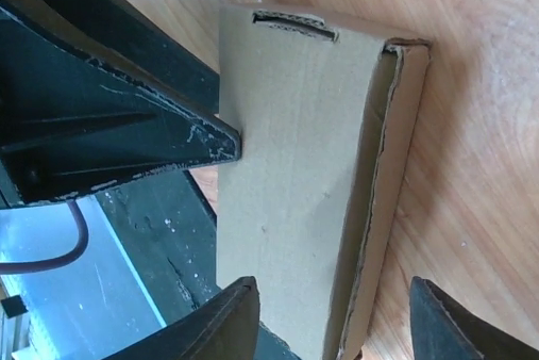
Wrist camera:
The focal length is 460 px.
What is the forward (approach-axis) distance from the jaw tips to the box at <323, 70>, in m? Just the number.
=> 0.052
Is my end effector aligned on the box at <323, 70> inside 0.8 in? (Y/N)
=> N
